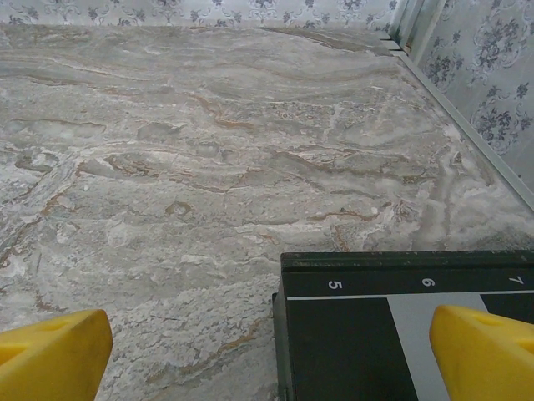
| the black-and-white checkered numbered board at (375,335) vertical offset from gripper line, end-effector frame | Down 2.3 cm |
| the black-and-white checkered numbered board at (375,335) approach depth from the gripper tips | 1.6 cm |
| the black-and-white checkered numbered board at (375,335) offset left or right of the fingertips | Right 3.8 cm |
